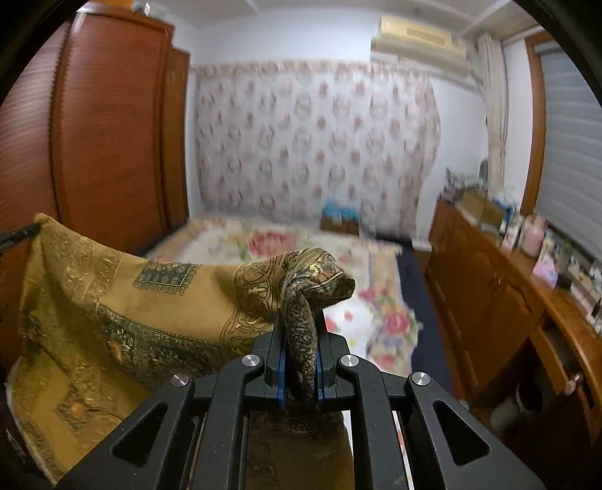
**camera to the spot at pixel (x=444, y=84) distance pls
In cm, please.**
About 126.4 centimeters

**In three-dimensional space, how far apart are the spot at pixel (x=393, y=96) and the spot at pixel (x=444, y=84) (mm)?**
About 500 millimeters

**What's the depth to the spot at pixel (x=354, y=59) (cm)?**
About 135.8 centimeters

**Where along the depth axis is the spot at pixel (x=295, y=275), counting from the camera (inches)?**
About 3.9 inches

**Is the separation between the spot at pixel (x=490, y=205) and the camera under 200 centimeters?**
Yes

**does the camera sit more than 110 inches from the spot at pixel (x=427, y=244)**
No

